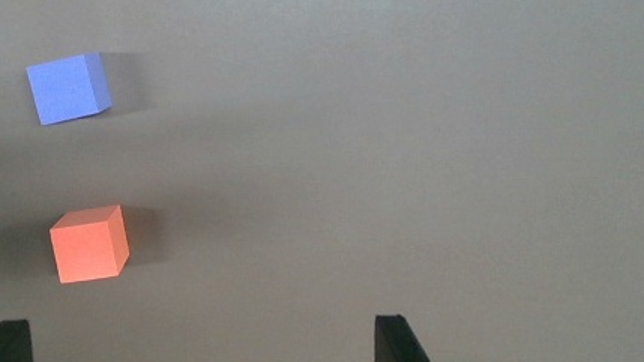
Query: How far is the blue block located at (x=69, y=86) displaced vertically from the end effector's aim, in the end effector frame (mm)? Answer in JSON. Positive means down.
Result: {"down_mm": -40}
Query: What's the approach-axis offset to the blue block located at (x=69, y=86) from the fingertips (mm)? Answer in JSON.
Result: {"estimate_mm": 418}
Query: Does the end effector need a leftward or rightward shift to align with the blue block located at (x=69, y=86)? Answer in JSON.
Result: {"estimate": "left"}
